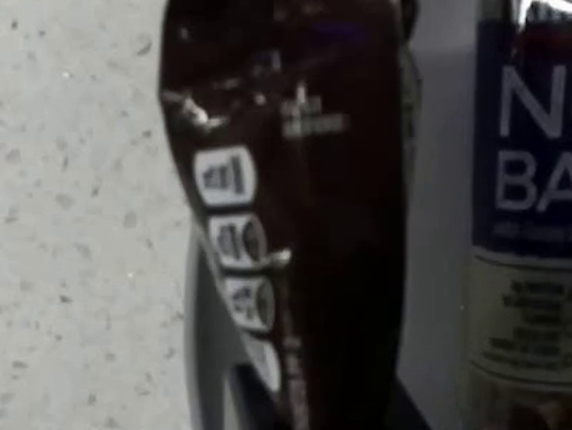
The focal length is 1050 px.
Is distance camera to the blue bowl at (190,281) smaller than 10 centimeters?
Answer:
blue bowl not visible
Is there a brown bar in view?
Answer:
yes
